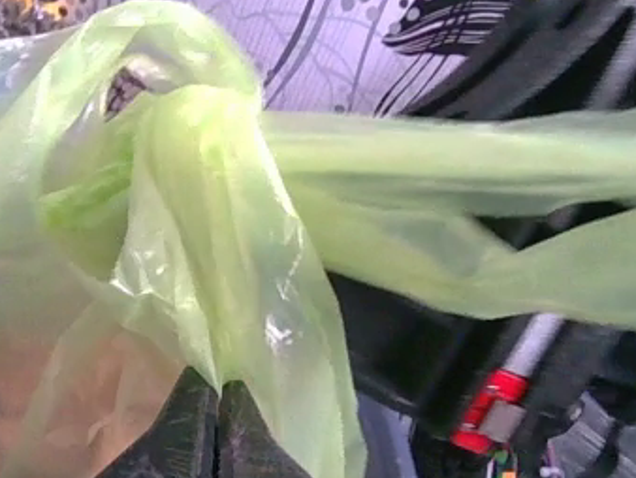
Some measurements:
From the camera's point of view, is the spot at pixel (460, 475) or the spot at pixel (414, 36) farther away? My answer is the spot at pixel (414, 36).
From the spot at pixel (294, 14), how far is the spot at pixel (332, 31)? ~4.6 centimeters
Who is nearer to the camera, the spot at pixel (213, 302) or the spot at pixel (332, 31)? Closer: the spot at pixel (213, 302)
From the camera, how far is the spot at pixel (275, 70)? Somewhere near 87.4 centimeters.
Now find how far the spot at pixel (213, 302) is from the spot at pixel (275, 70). It comes to 76.7 centimeters.
